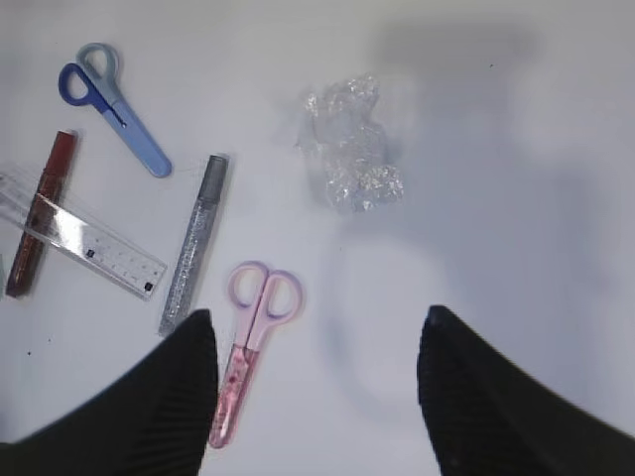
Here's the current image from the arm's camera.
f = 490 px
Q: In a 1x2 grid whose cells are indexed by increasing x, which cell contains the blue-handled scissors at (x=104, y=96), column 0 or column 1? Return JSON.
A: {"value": "column 0"}
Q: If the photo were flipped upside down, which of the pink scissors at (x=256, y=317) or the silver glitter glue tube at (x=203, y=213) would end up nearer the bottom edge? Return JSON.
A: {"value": "the silver glitter glue tube"}
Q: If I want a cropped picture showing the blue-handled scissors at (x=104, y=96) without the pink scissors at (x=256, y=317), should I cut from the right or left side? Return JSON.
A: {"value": "right"}
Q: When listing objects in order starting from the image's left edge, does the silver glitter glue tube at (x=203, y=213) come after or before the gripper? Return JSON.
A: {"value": "before"}
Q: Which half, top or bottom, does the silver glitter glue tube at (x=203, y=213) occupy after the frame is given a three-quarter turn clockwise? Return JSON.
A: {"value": "bottom"}
